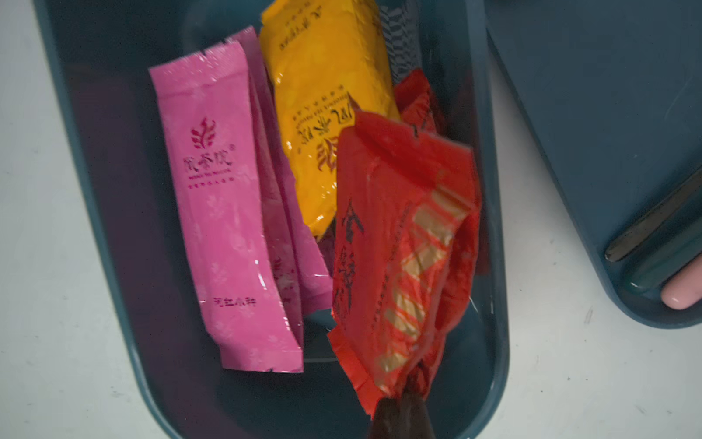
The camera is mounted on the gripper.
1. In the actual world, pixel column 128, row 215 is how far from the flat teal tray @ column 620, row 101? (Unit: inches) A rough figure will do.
10 inches
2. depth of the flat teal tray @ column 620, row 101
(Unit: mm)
153 millimeters
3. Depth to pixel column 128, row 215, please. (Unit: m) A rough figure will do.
0.13 meters
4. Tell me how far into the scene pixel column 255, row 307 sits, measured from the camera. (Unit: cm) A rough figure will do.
15 centimeters
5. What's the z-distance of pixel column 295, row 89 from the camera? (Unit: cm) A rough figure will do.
12 centimeters
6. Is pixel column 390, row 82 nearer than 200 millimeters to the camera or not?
yes
